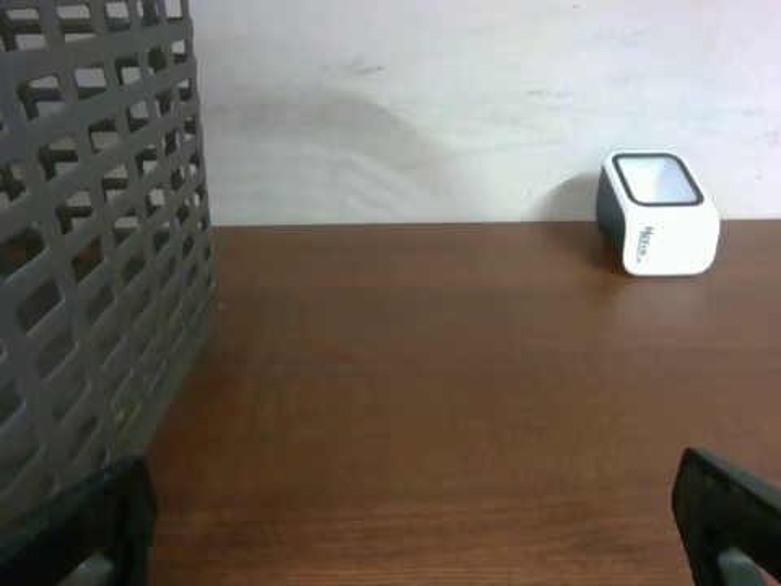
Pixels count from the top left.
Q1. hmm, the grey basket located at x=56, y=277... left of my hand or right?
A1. left

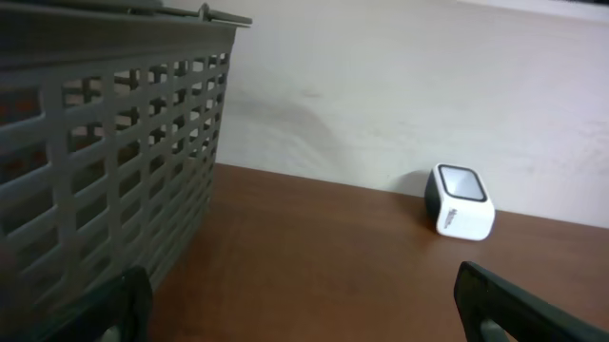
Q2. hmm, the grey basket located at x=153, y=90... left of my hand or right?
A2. left

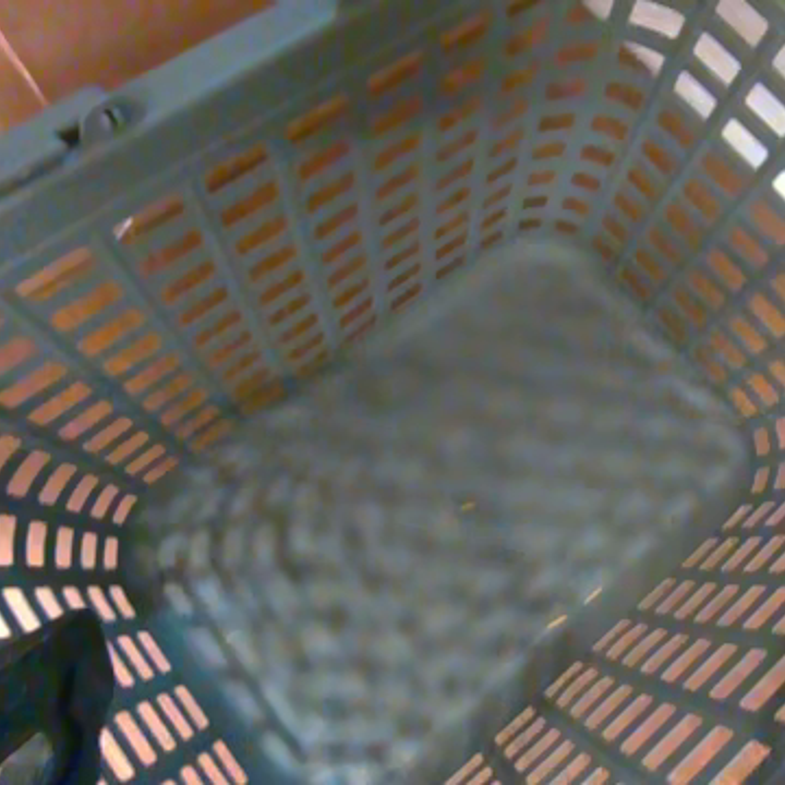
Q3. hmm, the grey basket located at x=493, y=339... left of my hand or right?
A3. right

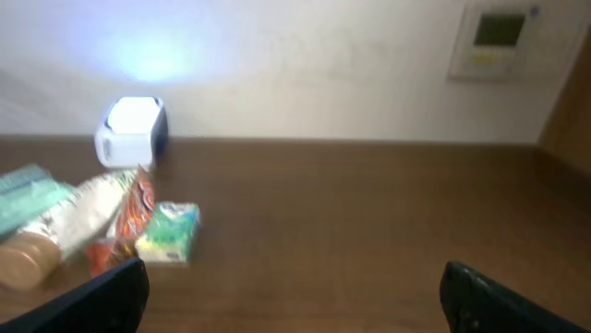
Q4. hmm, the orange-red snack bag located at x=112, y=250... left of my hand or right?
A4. left

